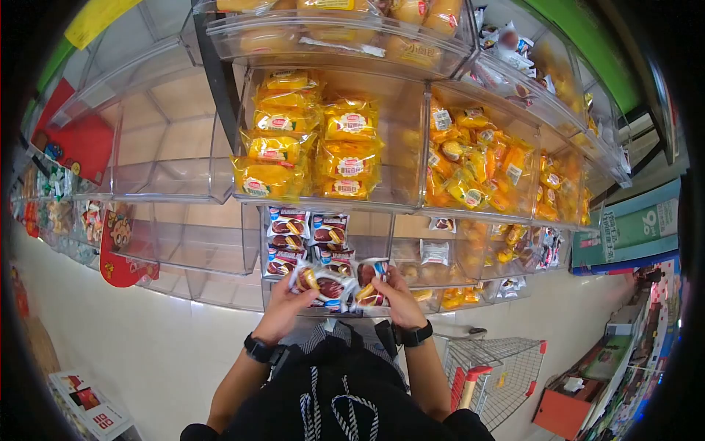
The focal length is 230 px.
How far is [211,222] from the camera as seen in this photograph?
63.9cm

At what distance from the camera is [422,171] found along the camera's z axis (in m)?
0.346

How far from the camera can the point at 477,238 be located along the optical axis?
2.280 feet

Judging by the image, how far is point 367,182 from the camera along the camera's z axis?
1.264 feet

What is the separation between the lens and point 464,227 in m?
0.706

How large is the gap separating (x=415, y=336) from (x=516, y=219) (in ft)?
1.067

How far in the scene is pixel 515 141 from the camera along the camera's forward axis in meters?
0.395

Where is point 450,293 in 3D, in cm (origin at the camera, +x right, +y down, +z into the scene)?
(41.1, 28.3, 84.4)

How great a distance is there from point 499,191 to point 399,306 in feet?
1.127

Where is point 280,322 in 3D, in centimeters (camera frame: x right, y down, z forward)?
(-11.0, 15.1, 31.7)

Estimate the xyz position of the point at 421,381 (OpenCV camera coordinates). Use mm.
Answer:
(128, 280, 321)

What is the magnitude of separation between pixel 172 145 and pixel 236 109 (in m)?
0.340

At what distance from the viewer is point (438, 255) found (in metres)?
0.663

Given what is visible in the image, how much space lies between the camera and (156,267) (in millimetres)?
694

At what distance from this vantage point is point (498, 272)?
2.573ft

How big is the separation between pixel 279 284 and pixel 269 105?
287 millimetres

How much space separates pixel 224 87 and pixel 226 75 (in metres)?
0.019
